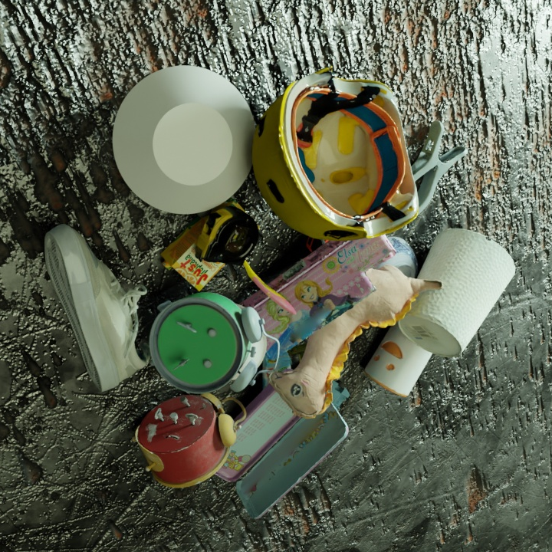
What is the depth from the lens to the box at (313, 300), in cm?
96.6
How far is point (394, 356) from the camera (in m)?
1.120
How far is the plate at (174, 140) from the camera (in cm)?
82.2
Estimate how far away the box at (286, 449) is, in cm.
106.2
